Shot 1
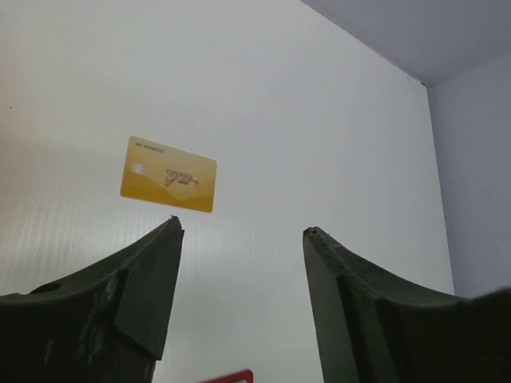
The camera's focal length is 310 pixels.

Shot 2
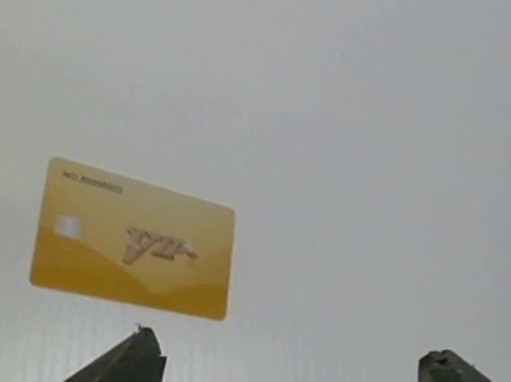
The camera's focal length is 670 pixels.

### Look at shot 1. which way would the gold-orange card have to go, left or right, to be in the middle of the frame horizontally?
right

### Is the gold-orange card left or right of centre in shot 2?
left

